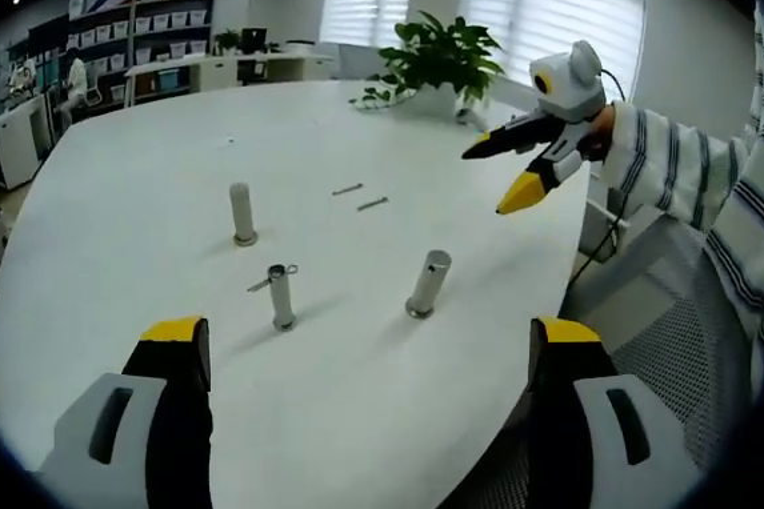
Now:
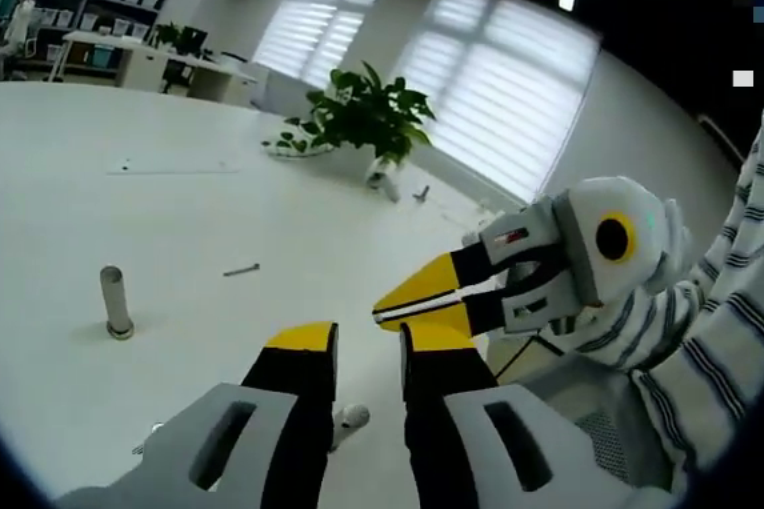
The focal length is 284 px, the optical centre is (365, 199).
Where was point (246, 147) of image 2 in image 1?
[334, 107]
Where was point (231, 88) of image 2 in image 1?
[307, 70]
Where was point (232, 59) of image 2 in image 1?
[300, 44]
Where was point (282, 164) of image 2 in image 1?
[372, 115]
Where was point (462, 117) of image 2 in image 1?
[536, 48]
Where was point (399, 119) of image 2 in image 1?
[468, 55]
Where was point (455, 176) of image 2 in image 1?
hidden
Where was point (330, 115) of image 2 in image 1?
[405, 65]
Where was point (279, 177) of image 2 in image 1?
[371, 125]
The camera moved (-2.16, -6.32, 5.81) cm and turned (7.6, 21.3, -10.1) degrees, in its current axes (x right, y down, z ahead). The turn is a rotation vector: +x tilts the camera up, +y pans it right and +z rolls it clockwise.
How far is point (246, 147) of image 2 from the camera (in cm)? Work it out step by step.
In image 1: (334, 107)
Lens distortion: too large to triangulate
Depth ≈ 70.2 cm
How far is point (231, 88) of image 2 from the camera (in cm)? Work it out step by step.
In image 1: (307, 70)
Lens distortion: too large to triangulate
Depth ≈ 264.1 cm
